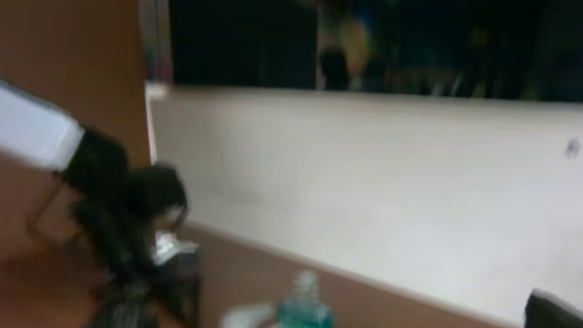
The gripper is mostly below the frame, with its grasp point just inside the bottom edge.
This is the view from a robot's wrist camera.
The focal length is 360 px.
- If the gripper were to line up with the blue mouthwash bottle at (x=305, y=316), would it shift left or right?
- left
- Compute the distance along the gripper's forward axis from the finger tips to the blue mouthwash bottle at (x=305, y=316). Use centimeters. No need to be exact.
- It's 27cm.
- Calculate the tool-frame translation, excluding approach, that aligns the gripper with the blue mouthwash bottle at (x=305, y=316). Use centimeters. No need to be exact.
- It's 2cm to the left and 26cm down in the gripper's frame.
